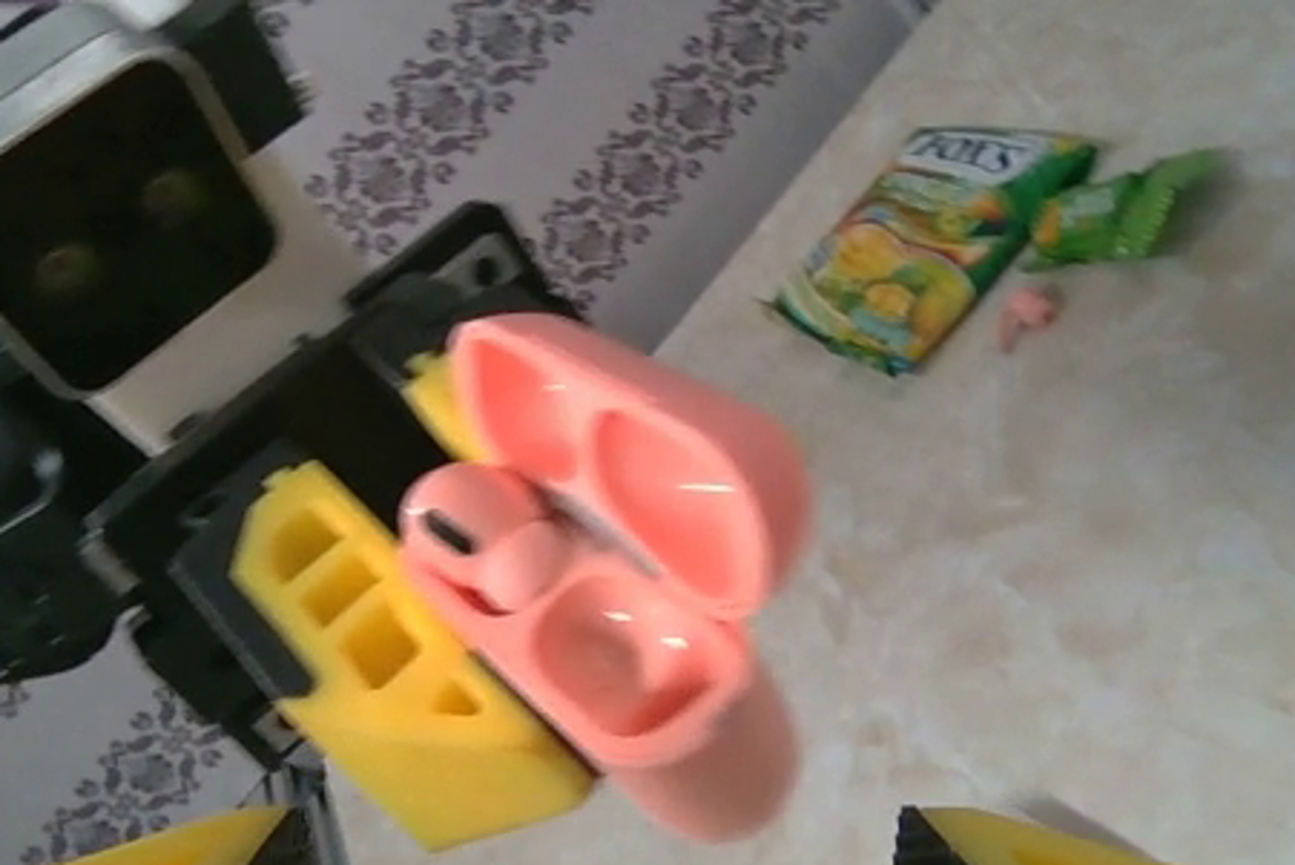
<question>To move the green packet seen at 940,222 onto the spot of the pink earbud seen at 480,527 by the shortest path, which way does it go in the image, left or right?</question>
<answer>Left.</answer>
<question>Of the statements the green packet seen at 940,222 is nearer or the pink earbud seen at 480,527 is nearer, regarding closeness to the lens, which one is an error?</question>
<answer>The green packet is nearer.</answer>
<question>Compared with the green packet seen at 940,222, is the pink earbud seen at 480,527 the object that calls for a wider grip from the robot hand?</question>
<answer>No.</answer>
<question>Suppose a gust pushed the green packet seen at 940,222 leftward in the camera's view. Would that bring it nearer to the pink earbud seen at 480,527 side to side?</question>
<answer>Yes.</answer>
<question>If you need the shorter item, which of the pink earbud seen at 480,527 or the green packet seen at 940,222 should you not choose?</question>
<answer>The green packet.</answer>
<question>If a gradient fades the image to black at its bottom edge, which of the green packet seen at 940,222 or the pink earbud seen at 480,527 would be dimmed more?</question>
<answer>The pink earbud.</answer>
